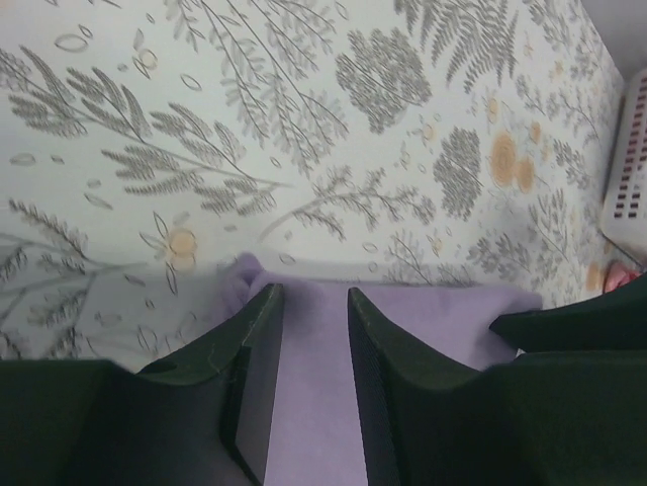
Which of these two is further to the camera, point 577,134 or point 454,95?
point 577,134

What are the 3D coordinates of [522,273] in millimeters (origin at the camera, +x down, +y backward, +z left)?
(24, -344, -181)

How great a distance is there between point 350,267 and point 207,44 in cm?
12.4

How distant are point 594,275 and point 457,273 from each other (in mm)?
300

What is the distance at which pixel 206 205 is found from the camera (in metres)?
0.16

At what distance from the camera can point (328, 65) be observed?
0.19 metres

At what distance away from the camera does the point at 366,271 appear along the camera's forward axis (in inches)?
8.73

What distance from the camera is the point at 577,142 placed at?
39.1cm

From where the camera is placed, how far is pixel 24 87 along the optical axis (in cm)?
11.9

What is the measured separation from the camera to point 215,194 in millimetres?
162

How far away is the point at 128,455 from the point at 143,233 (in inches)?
4.73

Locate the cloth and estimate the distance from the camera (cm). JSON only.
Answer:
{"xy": [425, 315], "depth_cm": 24.6}

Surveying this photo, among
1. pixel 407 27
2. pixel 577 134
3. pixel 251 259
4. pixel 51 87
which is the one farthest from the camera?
pixel 577 134

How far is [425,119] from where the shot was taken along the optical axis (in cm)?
23.9

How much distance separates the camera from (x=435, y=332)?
253mm

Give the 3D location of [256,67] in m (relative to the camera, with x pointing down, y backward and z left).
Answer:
(-0.076, -0.167, 0.025)

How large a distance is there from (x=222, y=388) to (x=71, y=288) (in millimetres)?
100

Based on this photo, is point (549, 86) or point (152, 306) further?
point (549, 86)
